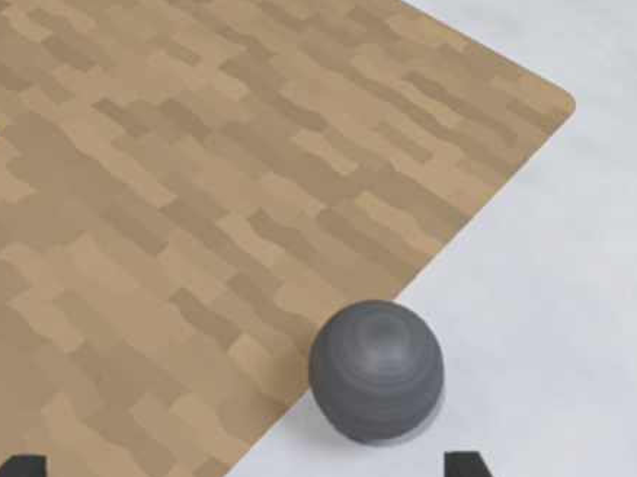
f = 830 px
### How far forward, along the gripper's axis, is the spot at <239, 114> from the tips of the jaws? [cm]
19.8 cm.

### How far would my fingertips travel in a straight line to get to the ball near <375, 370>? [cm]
Around 7.5 cm, I'd say.

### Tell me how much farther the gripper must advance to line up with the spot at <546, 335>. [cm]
Estimated 12.9 cm.

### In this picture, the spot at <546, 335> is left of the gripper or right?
Going by the photo, right.

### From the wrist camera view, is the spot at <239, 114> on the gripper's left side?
yes

